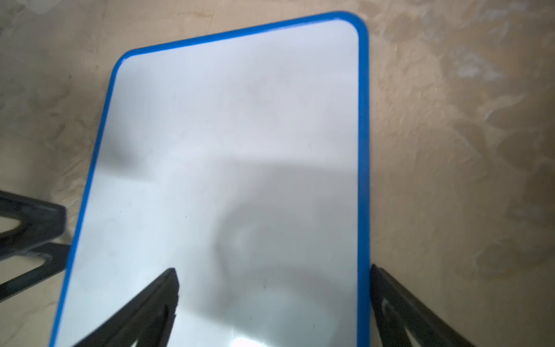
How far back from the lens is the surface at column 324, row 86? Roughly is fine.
Roughly 0.13 m.
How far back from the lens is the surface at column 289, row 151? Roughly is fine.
Roughly 0.13 m.
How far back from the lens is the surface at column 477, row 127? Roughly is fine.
Roughly 0.10 m.
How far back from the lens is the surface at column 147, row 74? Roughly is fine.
Roughly 0.18 m.
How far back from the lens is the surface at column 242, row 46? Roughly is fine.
Roughly 0.15 m.
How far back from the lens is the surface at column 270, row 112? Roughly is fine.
Roughly 0.14 m.
